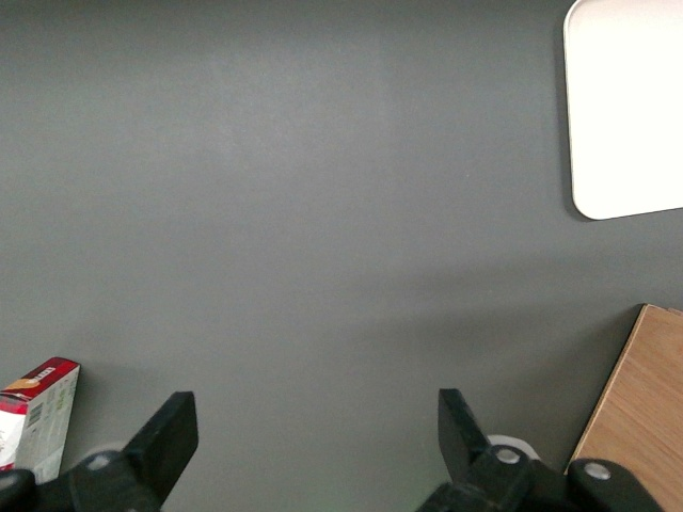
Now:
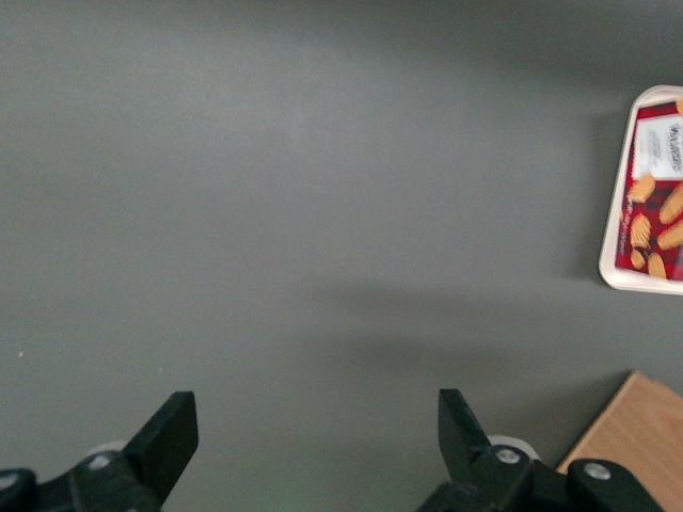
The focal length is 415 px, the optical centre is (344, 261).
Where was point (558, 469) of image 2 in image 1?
[588, 425]
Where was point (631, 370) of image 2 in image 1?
[642, 304]
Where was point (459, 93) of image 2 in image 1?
[376, 62]
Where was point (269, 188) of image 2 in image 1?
[216, 206]
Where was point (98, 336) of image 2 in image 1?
[99, 385]
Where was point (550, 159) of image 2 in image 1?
[490, 103]
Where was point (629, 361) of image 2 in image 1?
[636, 294]
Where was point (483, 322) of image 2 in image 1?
[466, 289]
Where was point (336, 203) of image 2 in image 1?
[284, 204]
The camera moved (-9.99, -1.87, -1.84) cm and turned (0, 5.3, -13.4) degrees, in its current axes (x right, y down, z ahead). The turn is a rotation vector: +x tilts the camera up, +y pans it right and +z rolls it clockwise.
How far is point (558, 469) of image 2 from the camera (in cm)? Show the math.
Match in image 1: (588, 425)
Lens distortion: small
With the camera's turn undone = (588, 425) rotated by (0, -5.3, 13.4) degrees = (497, 463)
Disparity in x = 497 - 558 = -61 px
Pixels from centre = 497 - 344 = 153 px
Depth = (focal length · move right - pixels from centre · move ahead) / disparity = (415 · (-9.99) - 153 · (-1.84)) / (-61) = (-4145.85 - (-281.52)) / (-61) = -3864.33 / (-61) = 63.3 cm
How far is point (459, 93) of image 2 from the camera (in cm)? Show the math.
Match in image 1: (376, 62)
Lens distortion: small
With the camera's turn undone = (376, 62) rotated by (0, -5.3, 13.4) degrees = (383, 72)
Disparity in x = 383 - 459 = -76 px
Pixels from centre = 383 - 344 = 39 px
Depth = (focal length · move right - pixels from centre · move ahead) / disparity = (415 · (-9.99) - 39 · (-1.84)) / (-76) = (-4145.85 - (-71.76)) / (-76) = -4074.09 / (-76) = 53.6 cm
